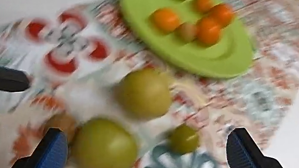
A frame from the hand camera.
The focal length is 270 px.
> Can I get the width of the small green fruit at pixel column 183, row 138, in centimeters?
3.0 cm.
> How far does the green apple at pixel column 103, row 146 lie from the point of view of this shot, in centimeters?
17.9 cm.
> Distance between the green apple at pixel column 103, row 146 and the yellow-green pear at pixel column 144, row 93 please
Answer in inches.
2.5 in.
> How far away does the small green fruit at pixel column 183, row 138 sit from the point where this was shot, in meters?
0.235 m.
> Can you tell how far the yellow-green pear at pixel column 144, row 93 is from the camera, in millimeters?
227 mm.
